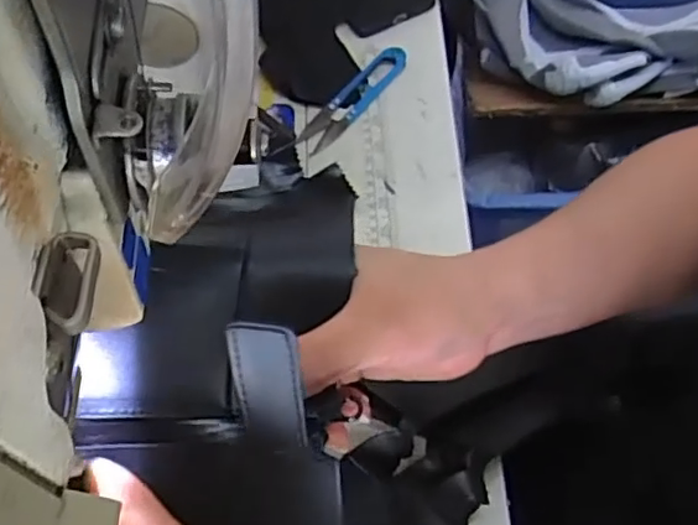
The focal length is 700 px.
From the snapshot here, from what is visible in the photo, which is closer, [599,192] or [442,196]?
[599,192]

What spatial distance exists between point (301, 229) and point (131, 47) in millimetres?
179

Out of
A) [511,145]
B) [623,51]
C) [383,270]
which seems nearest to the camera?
[383,270]

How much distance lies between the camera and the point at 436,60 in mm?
572

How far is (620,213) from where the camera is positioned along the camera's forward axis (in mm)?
368

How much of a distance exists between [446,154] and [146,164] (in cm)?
41.0

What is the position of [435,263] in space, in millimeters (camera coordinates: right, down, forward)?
(37, 0, 304)

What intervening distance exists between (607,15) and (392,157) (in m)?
0.416

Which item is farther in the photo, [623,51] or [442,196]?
[623,51]

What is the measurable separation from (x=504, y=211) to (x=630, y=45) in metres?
0.235

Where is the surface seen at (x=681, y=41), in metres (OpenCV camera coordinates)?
(0.336, -0.224, 0.712)

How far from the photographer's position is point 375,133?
538 millimetres

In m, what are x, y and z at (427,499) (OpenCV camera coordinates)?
(0.044, 0.133, 0.395)

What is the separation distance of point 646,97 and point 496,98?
0.154m

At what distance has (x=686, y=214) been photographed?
38.2cm

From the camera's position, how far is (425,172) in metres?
0.521

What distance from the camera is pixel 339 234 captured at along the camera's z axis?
1.001ft

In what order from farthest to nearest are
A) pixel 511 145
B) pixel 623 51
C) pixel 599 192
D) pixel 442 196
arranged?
pixel 511 145, pixel 623 51, pixel 442 196, pixel 599 192

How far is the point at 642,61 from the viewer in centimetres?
72.4

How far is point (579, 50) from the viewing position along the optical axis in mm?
794

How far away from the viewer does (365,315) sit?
10.64 inches

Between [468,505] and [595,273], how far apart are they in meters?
0.148

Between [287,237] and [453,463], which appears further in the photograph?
[453,463]
